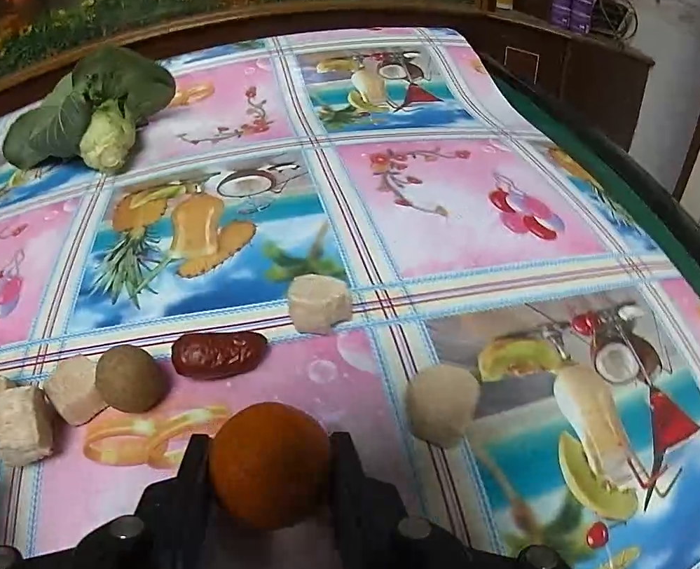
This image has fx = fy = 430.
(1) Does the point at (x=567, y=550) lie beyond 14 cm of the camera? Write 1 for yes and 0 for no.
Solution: 0
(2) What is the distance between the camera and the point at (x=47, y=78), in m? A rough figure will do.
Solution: 0.80 m
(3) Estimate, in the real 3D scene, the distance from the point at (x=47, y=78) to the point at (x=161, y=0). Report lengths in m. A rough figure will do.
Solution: 0.34 m
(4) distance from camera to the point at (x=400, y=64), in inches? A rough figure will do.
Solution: 13 in
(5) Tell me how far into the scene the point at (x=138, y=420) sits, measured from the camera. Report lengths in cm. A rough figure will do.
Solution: 12 cm
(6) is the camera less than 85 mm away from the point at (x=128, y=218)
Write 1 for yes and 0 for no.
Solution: 0
